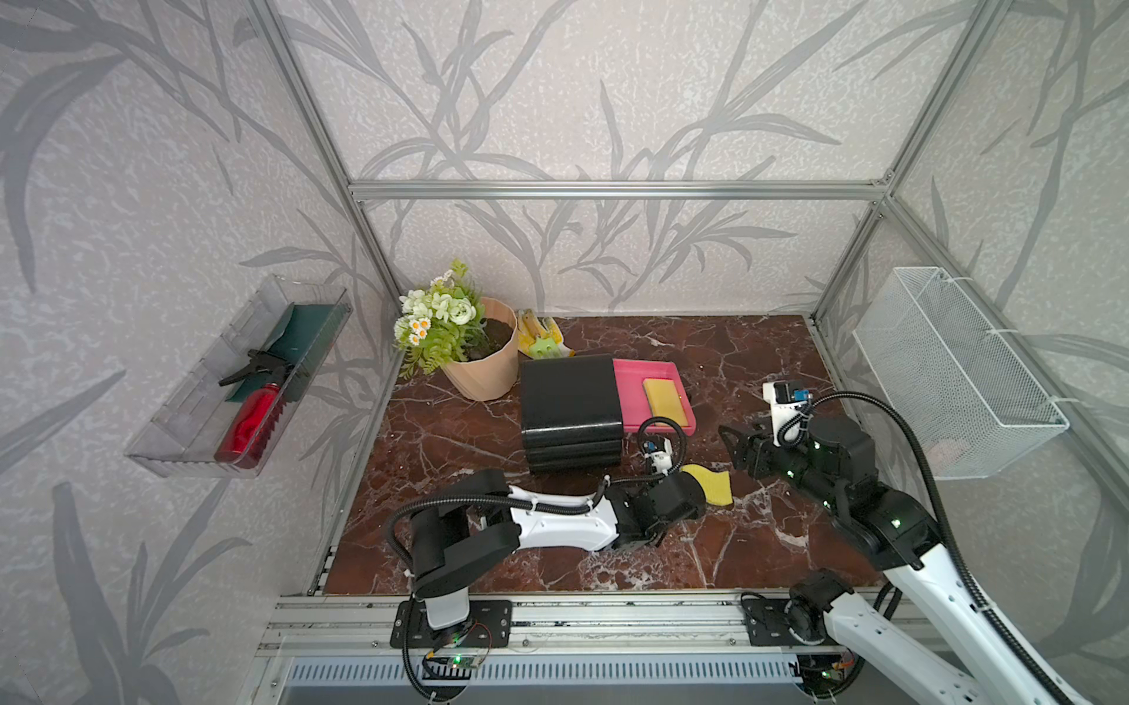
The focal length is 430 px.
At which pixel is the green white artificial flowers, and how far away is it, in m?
(436, 322), 0.814 m
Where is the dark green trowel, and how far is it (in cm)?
(303, 331), 76.8 cm
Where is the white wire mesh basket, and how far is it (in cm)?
(978, 416), 61.9 cm
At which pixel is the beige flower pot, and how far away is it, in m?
(485, 376), 0.943 m
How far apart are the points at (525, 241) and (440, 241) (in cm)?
21.2
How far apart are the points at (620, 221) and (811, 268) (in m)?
0.535
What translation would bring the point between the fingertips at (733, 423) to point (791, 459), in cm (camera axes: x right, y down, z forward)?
4.1, 3.0, -12.1
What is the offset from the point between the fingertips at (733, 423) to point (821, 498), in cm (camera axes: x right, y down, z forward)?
5.9, 6.9, -16.6
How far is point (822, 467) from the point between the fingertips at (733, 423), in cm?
19.5
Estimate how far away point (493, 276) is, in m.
1.167
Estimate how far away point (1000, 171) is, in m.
0.725
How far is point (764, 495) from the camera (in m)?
0.901
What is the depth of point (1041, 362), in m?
0.651
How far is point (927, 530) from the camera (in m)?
0.478
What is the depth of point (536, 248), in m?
1.104
